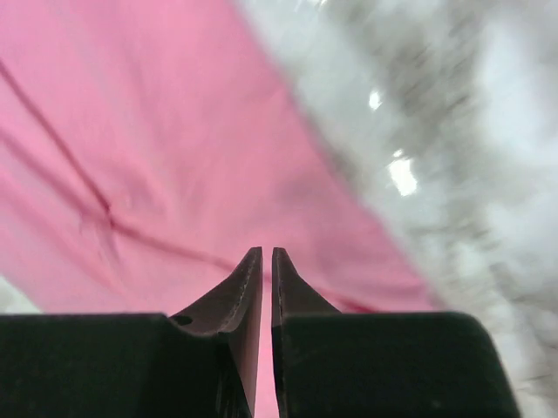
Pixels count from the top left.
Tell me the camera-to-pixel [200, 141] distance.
18.1 centimeters

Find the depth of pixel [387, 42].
14.8 centimeters

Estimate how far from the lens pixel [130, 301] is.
24.0 centimeters

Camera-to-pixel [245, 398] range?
7.4 centimeters

